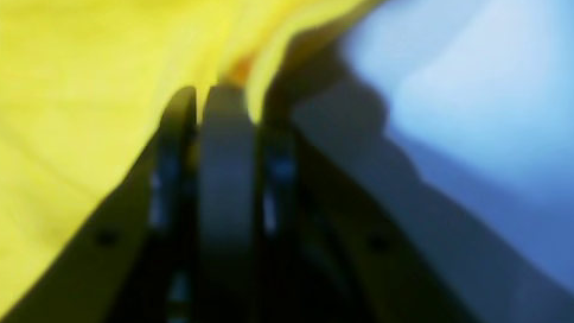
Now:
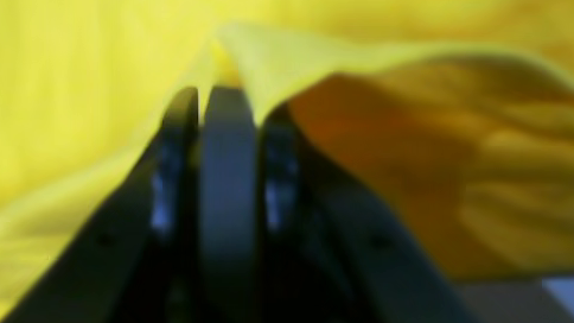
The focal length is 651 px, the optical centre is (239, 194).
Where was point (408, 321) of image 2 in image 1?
on the gripper
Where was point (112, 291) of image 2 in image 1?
on the gripper
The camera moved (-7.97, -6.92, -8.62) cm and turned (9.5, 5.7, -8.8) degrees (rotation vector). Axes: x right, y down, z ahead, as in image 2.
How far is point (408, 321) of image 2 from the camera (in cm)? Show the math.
Same point in image 1: it moves with the camera, so can't triangulate
Estimated depth ≈ 7.0 cm
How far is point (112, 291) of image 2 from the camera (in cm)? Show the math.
Same point in image 1: it moves with the camera, so can't triangulate
Estimated depth ≈ 7.6 cm
